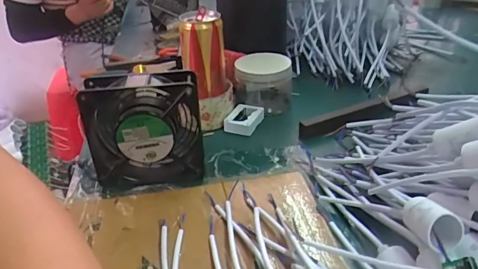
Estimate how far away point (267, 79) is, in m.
0.58
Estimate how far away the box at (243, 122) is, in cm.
57.0
